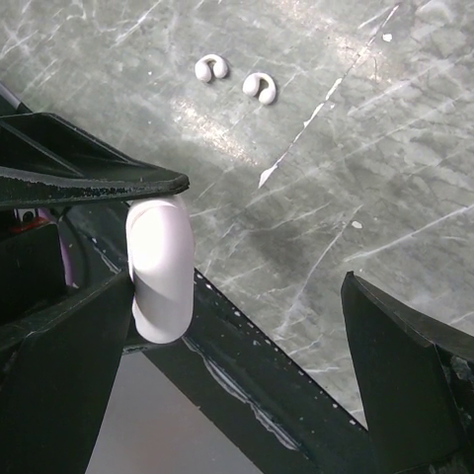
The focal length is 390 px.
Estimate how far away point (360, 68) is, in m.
0.296
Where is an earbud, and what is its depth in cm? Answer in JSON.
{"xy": [252, 83], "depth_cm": 31.8}
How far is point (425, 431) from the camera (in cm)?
7.8
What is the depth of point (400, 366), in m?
0.090
